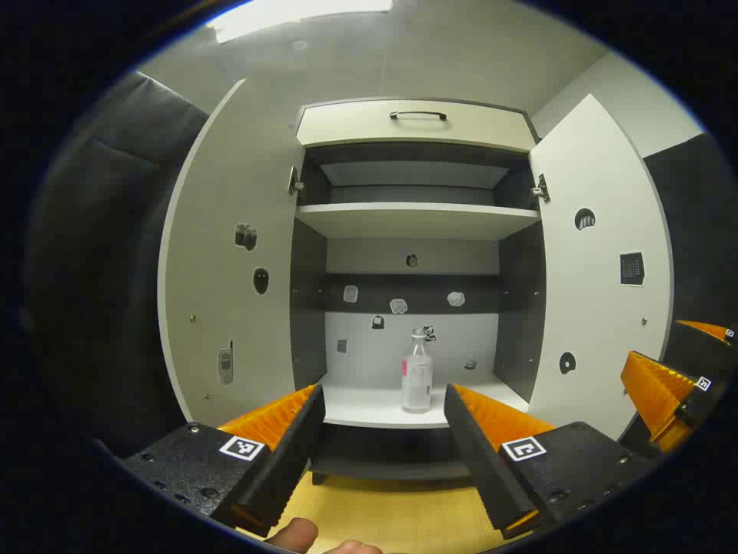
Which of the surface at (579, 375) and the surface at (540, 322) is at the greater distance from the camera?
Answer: the surface at (540, 322)
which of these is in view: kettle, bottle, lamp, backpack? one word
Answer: Bottle
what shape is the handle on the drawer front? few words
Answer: A long, slightly curved bar
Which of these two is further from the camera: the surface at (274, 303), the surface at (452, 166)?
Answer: the surface at (452, 166)
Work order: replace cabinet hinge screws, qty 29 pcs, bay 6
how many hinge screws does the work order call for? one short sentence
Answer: The work order calls for 29 pcs of hinge screws.
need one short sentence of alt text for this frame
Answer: A gripper with orange and black fingers faces an open cabinet with a clear bottle inside.
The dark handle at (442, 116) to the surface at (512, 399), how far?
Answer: 27.2 inches
